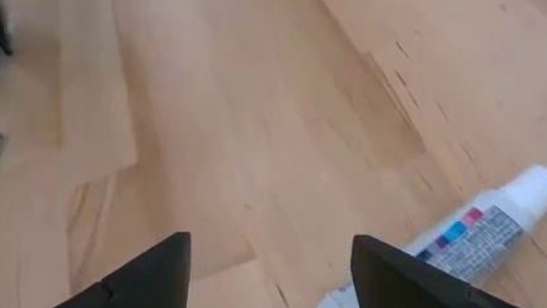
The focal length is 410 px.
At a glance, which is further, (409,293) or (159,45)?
(159,45)

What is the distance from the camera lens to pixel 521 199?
157 mm

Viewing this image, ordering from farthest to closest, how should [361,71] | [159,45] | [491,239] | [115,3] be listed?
[115,3], [159,45], [361,71], [491,239]

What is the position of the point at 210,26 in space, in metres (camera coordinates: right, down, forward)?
(-0.043, -0.085, 0.276)

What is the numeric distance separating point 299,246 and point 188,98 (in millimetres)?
116

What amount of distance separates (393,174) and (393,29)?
0.10 meters

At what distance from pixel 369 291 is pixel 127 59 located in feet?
0.78

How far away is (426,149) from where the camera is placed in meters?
0.20

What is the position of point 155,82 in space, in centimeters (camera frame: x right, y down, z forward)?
(-7.5, -4.6, 25.7)

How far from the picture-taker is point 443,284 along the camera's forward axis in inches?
2.97

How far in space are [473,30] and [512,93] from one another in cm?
4.6

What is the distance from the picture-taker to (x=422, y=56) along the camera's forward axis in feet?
0.75

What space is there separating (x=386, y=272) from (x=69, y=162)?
0.21 meters

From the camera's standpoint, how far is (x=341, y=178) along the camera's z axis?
19.6 cm

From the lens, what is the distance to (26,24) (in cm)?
32.4

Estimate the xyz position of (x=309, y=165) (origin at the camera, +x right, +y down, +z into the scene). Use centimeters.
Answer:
(1.7, 0.6, 20.3)

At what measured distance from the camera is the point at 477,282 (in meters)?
0.15

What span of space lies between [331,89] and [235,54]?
0.222 ft

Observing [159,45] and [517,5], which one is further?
[159,45]

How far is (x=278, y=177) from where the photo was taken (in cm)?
20.3

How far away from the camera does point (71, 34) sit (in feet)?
1.00

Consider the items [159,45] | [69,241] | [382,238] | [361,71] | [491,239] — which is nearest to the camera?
[491,239]

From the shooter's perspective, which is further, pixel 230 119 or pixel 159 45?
pixel 159 45
